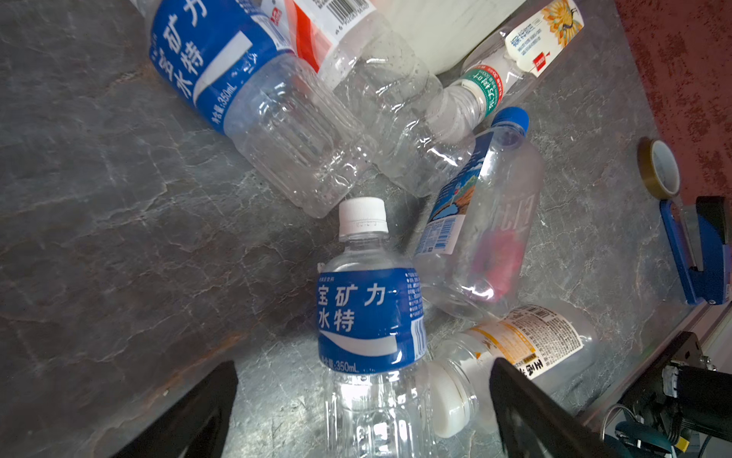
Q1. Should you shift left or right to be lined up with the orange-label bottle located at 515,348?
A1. right

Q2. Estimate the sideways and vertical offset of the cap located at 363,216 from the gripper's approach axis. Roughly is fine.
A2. right 2 millimetres, then up 24 millimetres

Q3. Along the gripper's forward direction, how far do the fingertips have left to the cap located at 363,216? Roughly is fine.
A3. 79 millimetres

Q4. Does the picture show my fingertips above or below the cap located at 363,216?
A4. below

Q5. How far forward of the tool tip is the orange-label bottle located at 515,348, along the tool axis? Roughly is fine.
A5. 60 millimetres

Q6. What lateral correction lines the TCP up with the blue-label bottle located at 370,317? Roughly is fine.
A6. right 5 millimetres

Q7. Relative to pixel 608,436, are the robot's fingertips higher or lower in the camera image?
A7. higher

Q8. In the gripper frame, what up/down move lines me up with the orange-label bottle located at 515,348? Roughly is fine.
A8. down 61 millimetres

